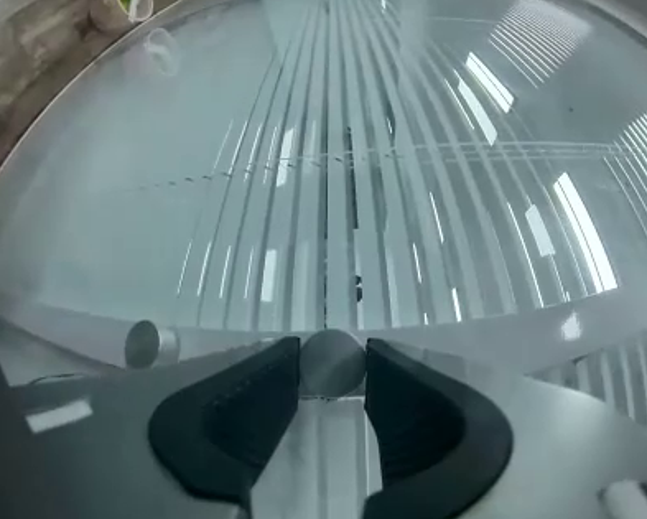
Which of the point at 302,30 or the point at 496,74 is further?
the point at 302,30

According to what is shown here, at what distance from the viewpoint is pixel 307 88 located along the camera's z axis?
0.269m

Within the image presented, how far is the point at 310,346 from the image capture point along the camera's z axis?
11.2 centimetres

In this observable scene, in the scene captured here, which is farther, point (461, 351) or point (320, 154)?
point (320, 154)

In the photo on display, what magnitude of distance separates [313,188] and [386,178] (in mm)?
61

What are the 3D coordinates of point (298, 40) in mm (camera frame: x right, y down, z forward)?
(-50, -384, 342)

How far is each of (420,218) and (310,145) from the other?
0.127 m

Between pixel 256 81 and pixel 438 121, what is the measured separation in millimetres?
260

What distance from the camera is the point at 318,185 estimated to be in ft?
0.665

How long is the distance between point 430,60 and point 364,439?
41.1 cm

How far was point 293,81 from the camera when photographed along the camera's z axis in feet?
0.919

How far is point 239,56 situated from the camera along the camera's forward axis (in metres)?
0.351

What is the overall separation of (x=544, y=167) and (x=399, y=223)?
0.154m

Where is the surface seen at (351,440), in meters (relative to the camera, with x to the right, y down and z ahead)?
(0.014, 0.096, 0.119)

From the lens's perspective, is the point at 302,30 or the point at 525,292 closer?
the point at 525,292

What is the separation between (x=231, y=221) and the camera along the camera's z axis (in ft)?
0.668

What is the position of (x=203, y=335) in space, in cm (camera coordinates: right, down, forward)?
(-7.0, 4.5, 13.9)

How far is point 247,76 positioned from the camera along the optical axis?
1.017 feet

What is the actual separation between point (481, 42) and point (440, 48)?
3.61 inches

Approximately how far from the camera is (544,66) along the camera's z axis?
22.5cm

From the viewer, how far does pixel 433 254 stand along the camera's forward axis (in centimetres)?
16.1

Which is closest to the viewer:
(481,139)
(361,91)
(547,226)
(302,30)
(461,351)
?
(461,351)

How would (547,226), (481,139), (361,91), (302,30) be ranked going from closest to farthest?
(547,226) < (481,139) < (361,91) < (302,30)
